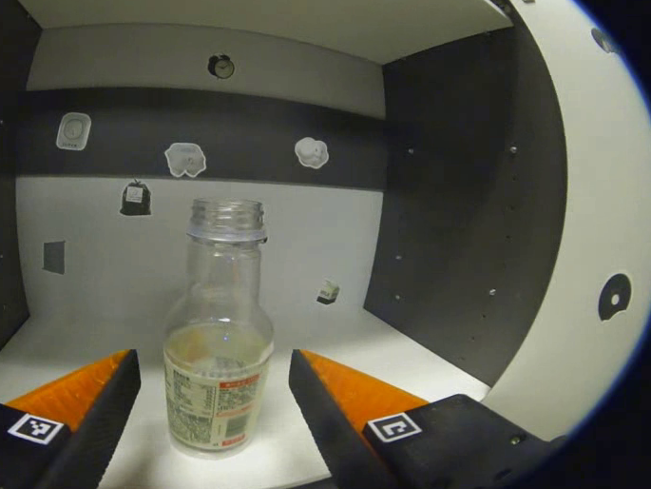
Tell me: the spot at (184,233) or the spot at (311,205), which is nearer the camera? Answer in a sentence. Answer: Looking at the spot at (184,233) and the spot at (311,205), the camera sits closer to the spot at (184,233).
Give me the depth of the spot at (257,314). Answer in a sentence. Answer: From where the picture was taken, the spot at (257,314) is about 14.9 cm away.
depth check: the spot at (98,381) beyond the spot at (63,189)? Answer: nope
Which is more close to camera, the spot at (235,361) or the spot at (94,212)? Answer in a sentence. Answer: Between the spot at (235,361) and the spot at (94,212), the one more in the foreground is the spot at (235,361).
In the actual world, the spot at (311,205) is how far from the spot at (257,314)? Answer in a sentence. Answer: Measured in 3D, the distance from the spot at (311,205) to the spot at (257,314) is 24.8 cm.
